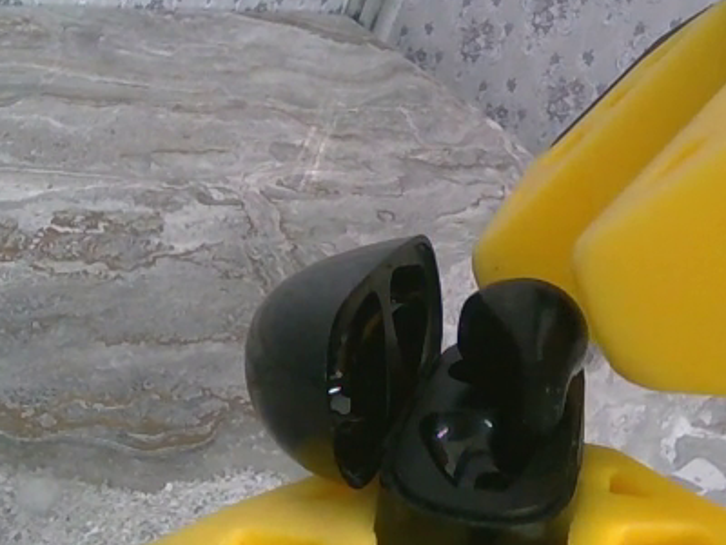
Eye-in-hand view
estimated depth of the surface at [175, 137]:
43 centimetres
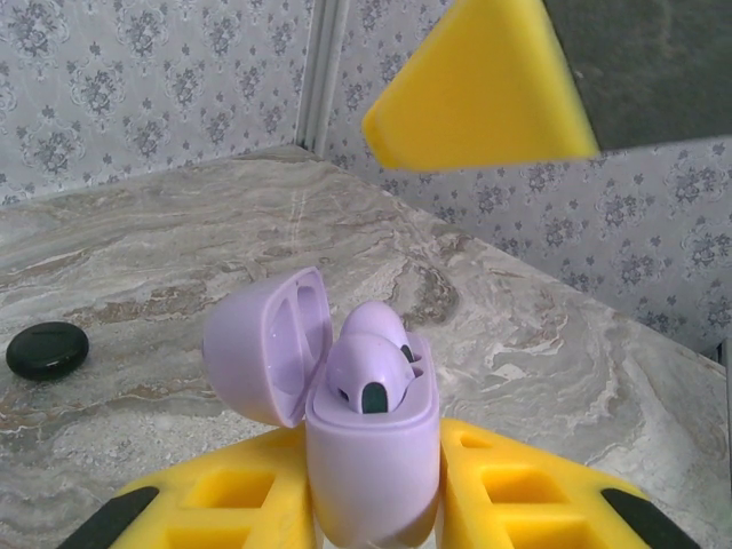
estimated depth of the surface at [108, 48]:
51 centimetres
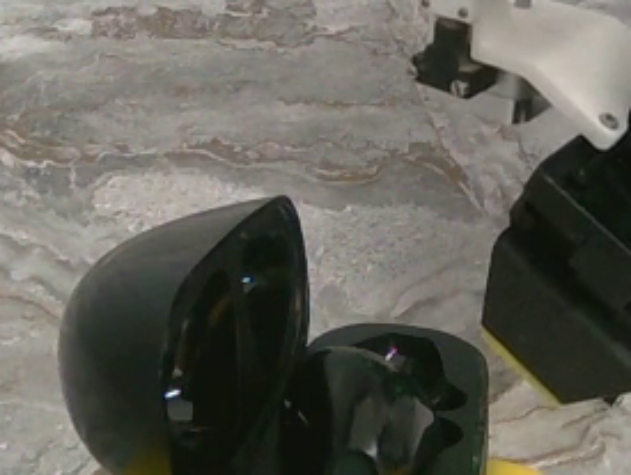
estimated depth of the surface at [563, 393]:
29 centimetres
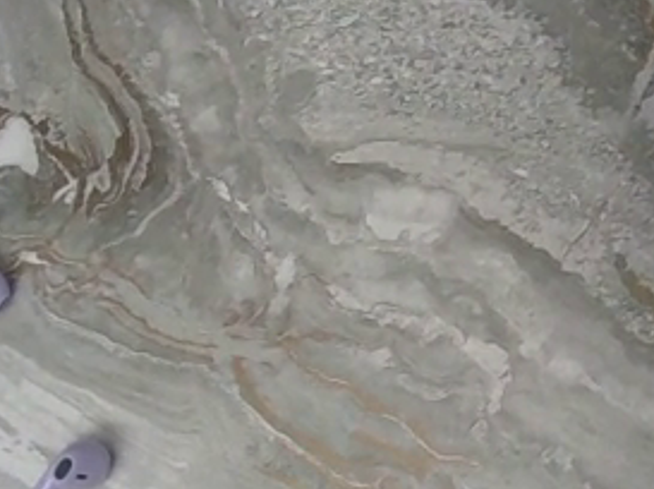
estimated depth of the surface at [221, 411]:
25 centimetres
